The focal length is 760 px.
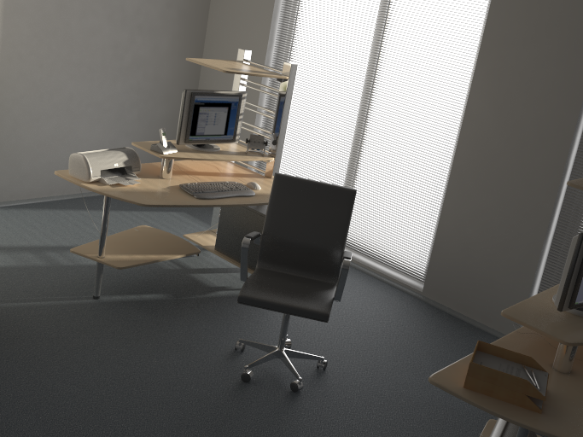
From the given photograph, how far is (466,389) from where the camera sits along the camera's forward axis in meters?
3.00

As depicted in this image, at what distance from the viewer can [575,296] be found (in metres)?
3.39

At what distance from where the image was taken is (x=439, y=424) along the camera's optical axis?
4.10 metres

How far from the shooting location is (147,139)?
22.6 feet

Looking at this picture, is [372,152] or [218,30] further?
[218,30]

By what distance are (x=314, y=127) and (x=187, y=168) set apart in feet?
4.64

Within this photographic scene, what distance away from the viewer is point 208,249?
219 inches

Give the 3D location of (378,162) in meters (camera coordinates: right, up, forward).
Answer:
(0.68, 0.44, 5.91)

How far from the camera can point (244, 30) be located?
21.7 ft

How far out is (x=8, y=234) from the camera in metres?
5.56

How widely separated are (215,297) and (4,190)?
2.10 meters

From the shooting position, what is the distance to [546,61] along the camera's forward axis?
4820 millimetres

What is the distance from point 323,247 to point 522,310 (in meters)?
1.26

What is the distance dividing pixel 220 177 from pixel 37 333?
1581 mm

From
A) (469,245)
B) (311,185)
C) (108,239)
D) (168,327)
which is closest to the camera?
(311,185)

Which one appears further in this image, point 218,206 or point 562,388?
point 218,206

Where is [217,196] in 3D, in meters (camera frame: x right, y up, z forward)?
(-0.46, 0.14, 4.77)

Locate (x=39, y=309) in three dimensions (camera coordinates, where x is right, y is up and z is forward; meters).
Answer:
(-1.49, -0.53, 4.58)

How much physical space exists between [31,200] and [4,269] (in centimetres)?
133

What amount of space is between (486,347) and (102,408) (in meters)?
1.86

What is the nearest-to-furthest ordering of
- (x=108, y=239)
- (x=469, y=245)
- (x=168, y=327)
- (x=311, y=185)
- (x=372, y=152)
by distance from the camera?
1. (x=311, y=185)
2. (x=168, y=327)
3. (x=108, y=239)
4. (x=469, y=245)
5. (x=372, y=152)

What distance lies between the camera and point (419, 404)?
168 inches

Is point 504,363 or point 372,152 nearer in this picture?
point 504,363
